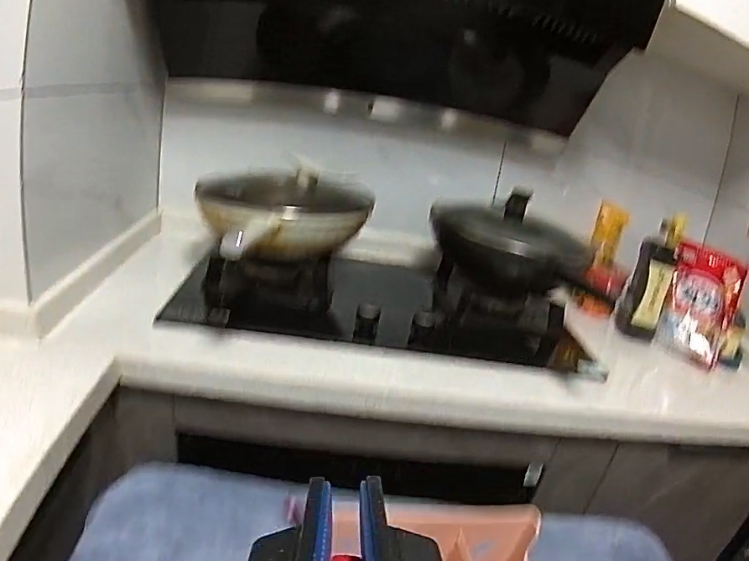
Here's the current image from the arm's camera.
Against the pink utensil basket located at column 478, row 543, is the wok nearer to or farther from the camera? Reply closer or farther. farther
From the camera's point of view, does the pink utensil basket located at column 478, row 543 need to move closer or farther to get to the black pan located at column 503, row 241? farther
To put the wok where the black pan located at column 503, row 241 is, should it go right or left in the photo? right
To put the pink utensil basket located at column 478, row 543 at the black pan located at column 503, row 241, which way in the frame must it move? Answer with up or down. up
